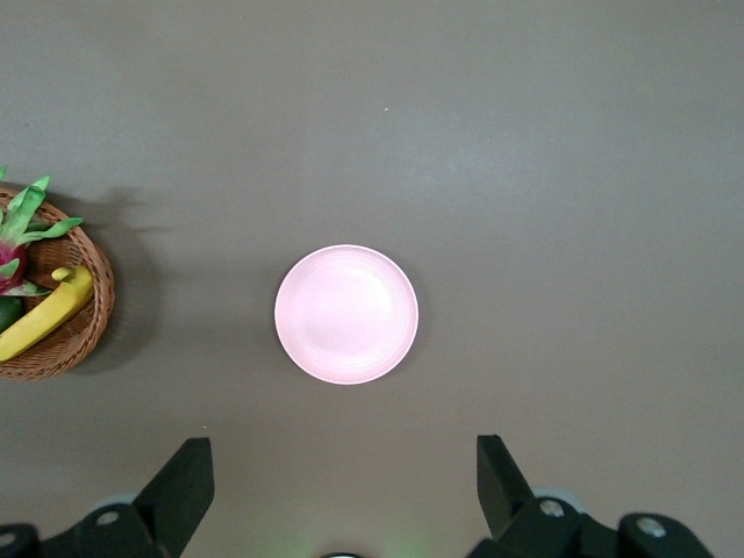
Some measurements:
Question: I'm wondering whether the pink plate at pixel [347, 308] is less wide than 4.5 inches.
Answer: nope

Question: Estimate depth: the oval basket at pixel [61, 351]. Use a full sentence.
Answer: The oval basket at pixel [61, 351] is at a depth of 24.2 inches.

Question: Estimate how far the oval basket at pixel [61, 351] lies from the pink plate at pixel [347, 308] in the physical scene. Use a full sentence.
Answer: The segment joining the pink plate at pixel [347, 308] and the oval basket at pixel [61, 351] has a length of 15.7 inches.

